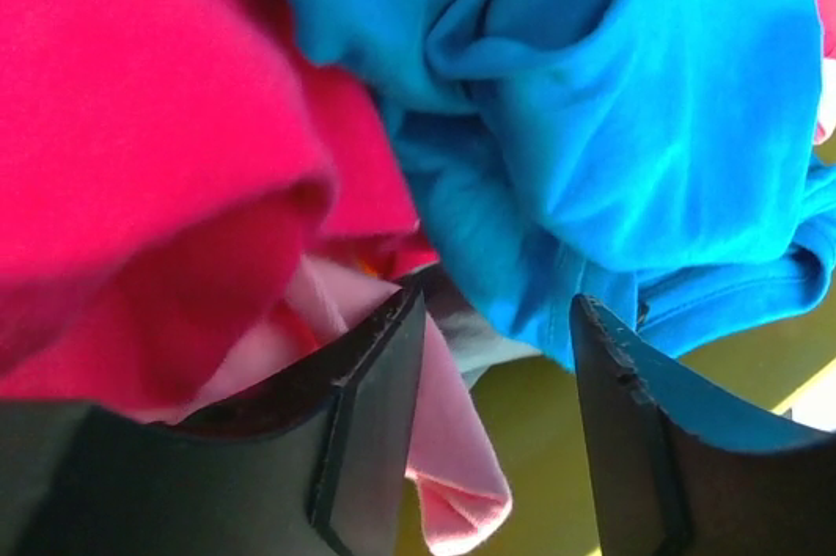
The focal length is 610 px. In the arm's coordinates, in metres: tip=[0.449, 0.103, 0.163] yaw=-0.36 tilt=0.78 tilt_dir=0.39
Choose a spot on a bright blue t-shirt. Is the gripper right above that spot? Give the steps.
Bright blue t-shirt: at (577, 25)
Going straight down, the gripper lands at: (460, 283)
Error right in the picture ~ 0.002 m
Error up in the picture ~ 0.066 m
Picture right, in the arm's axes = (cos(yaw), sin(yaw)) = (cos(-0.36), sin(-0.36)) = (0.936, -0.352)
Picture up, in the arm's axes = (-sin(yaw), cos(yaw)) = (0.352, 0.936)
Move = error right * picture right + error up * picture up = 0.002 * (0.936, -0.352) + 0.066 * (0.352, 0.936) = (0.025, 0.061) m
Target = tip + move = (0.449, 0.103) + (0.025, 0.061) = (0.474, 0.164) m
Distance to move = sqrt(0.025**2 + 0.061**2) = 0.066 m
Lined up (within 0.02 m)? 0.066 >= 0.02, so no
